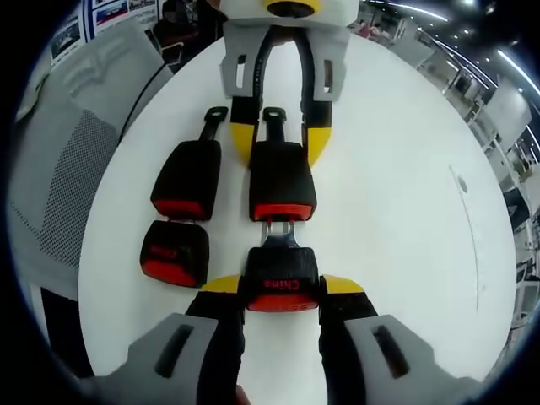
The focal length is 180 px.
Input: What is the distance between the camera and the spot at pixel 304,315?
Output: 120 millimeters.
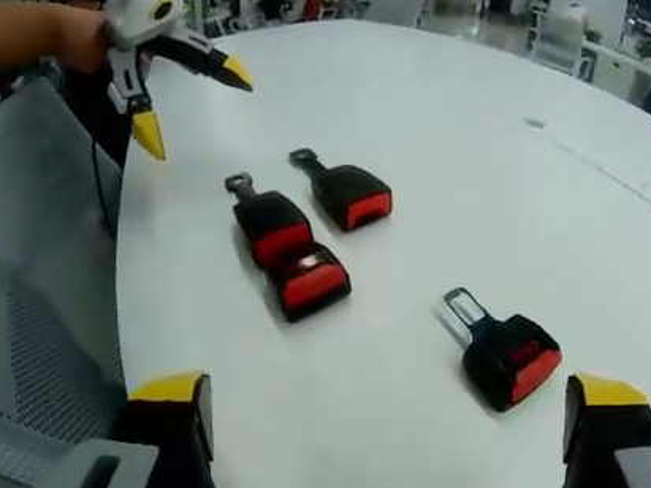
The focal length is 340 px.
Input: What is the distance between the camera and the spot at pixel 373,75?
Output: 669 millimeters.
